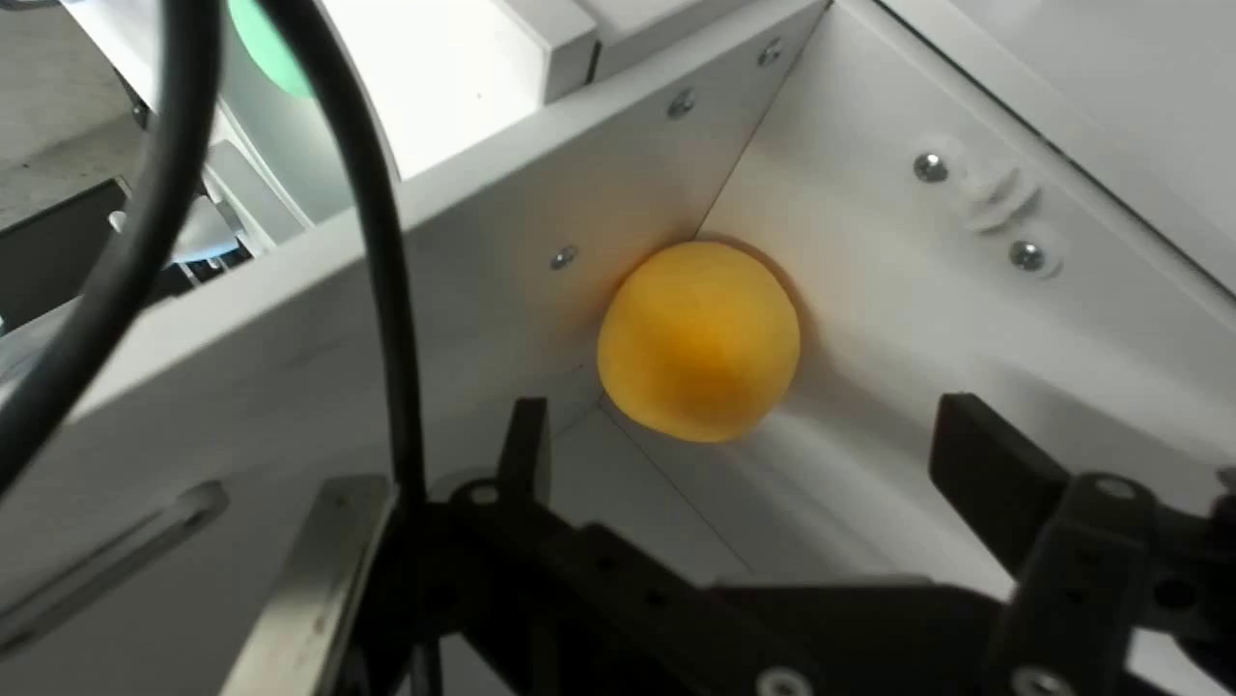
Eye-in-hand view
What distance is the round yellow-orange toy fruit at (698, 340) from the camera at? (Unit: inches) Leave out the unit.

8.7

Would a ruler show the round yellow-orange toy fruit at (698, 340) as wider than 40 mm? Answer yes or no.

Yes

